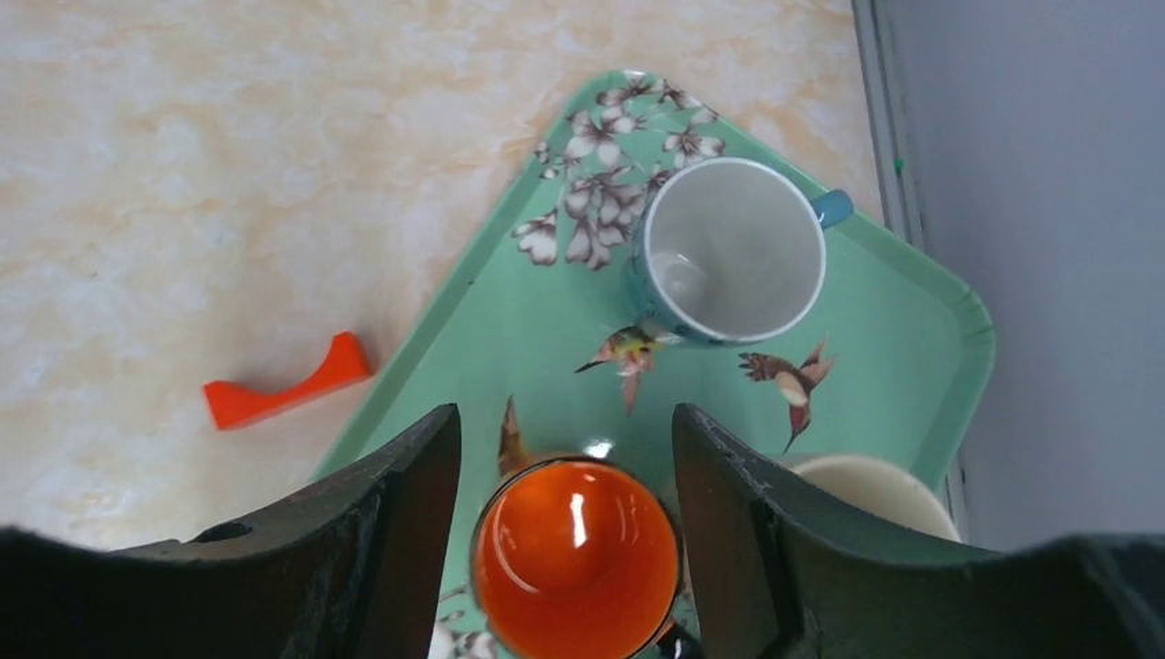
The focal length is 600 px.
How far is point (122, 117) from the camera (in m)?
0.327
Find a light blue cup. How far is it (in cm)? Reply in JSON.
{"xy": [726, 254], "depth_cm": 32.1}
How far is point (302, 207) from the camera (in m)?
0.336
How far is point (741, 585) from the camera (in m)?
0.089
